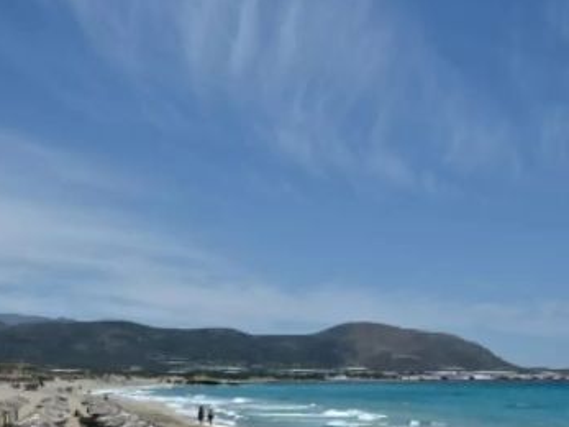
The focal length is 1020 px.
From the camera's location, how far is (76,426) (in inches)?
2038

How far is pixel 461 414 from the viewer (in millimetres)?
79783

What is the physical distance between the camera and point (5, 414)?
44697 millimetres

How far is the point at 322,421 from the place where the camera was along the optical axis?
2633 inches

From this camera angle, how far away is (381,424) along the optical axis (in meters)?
64.9

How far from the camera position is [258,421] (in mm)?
65406
